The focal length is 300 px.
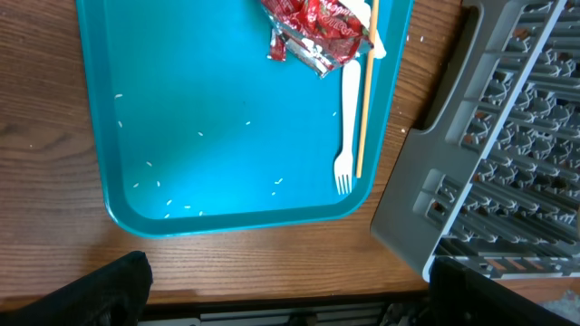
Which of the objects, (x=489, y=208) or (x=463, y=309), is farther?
(x=489, y=208)

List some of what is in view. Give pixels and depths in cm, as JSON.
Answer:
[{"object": "red-and-silver foil wrapper", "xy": [316, 26], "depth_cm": 24.6}, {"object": "teal tray", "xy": [181, 181], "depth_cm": 30.7}, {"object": "white plastic fork", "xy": [347, 118], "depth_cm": 33.8}]

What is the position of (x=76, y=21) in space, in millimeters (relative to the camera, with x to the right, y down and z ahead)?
(-171, -114, 232)

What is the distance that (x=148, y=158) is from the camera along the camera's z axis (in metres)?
0.286

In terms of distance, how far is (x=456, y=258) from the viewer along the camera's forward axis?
424 millimetres

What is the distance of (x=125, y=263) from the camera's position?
0.269 feet

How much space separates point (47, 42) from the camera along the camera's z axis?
9.09 inches

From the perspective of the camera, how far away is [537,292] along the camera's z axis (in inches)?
28.31

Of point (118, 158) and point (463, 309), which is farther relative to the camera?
point (118, 158)

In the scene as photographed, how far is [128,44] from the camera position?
0.809 ft

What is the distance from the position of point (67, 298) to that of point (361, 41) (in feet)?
0.767

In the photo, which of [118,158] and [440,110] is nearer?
[118,158]

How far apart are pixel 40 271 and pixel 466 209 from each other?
0.565m

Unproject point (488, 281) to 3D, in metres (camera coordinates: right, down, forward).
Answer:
(0.050, 0.030, 0.074)

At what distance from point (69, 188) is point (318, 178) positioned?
26.0 cm

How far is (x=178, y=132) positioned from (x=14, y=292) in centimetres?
23.4

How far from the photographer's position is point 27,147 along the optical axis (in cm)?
25.3

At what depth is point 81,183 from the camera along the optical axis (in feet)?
0.913
